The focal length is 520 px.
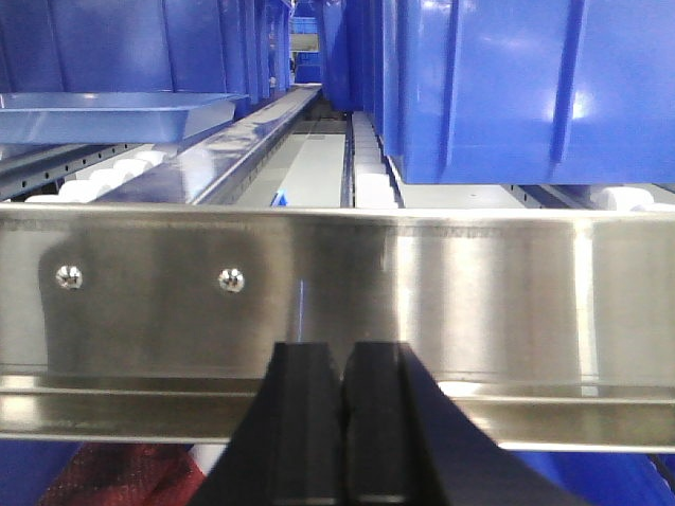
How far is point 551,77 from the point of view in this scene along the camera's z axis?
0.995 feet

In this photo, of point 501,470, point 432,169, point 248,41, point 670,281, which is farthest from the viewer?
point 248,41

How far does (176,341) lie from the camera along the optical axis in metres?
0.202

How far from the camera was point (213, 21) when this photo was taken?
0.636 metres

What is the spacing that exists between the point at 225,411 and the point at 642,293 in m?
0.166

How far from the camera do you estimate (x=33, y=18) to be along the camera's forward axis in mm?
642

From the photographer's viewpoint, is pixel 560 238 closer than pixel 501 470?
No

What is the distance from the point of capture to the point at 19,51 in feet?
2.156

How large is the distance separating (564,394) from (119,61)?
0.649 meters

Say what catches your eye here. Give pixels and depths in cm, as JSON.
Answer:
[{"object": "deep dark blue plastic bins", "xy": [508, 85], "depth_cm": 30.2}]

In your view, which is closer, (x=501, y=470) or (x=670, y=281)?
(x=501, y=470)

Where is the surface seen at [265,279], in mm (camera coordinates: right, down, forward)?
(-27, 10, 195)

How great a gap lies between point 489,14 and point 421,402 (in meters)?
0.264

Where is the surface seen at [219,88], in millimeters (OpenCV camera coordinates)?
(-150, -210, 665)

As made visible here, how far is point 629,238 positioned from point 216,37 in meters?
0.580

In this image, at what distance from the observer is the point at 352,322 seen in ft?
0.654

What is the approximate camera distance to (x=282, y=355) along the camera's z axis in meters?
0.104

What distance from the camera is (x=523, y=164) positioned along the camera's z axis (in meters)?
0.322
